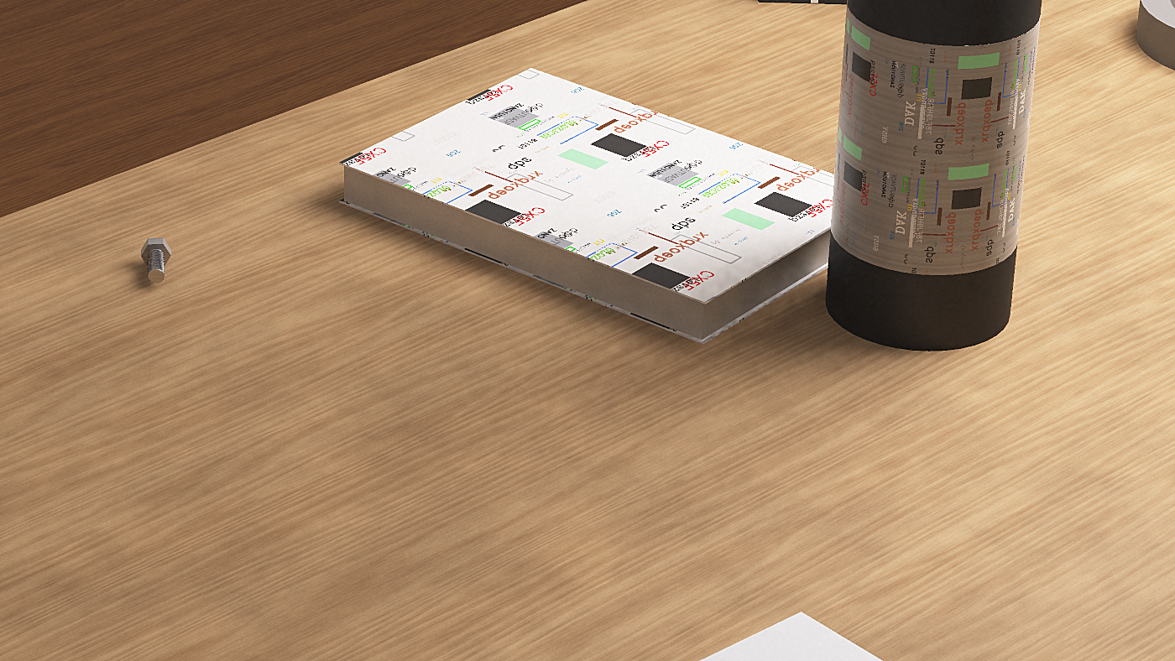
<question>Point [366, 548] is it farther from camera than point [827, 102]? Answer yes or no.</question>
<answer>no</answer>
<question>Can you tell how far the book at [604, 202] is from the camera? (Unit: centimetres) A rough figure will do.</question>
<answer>174</answer>
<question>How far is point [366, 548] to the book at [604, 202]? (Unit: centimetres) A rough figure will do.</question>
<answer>31</answer>
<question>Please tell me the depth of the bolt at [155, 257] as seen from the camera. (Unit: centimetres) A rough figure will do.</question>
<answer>170</answer>
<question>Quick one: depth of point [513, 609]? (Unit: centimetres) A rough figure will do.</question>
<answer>146</answer>
